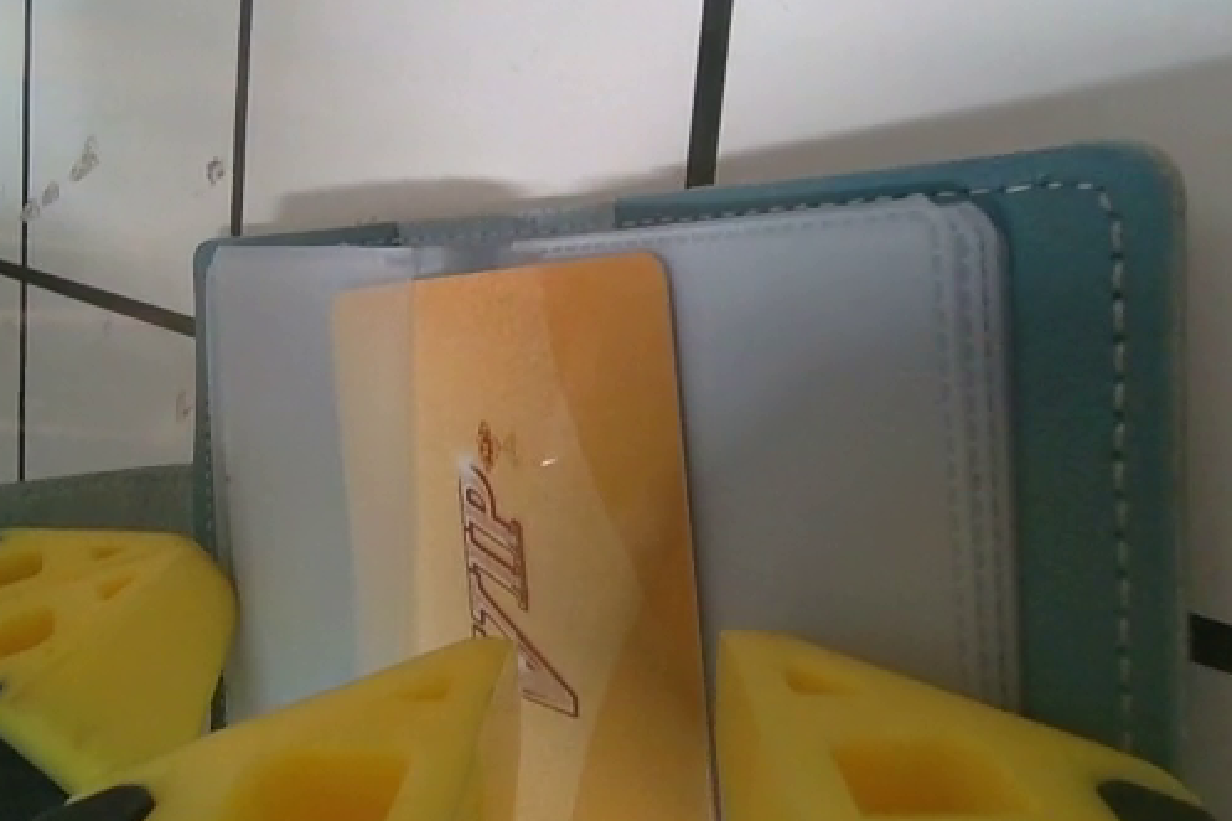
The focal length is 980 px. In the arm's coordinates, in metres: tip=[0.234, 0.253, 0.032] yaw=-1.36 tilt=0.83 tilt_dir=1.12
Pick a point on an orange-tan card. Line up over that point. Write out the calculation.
Orange-tan card: at (544, 536)
Spot straight below the gripper: (671, 661)
Error right in the picture: about -0.016 m
Error up in the picture: about 0.011 m
Picture right, in the arm's axes = (cos(yaw), sin(yaw)) = (cos(-1.36), sin(-1.36)) = (0.209, -0.978)
Picture up, in the arm's axes = (-sin(yaw), cos(yaw)) = (0.978, 0.209)
Move = error right * picture right + error up * picture up = -0.016 * (0.209, -0.978) + 0.011 * (0.978, 0.209) = (0.007, 0.018) m
Goal = tip + move = (0.234, 0.253) + (0.007, 0.018) = (0.241, 0.271) m
Distance to move = sqrt(0.007^2 + 0.018^2) = 0.019 m
Already lined up (within 0.02 m)? 0.019 < 0.02, so yes
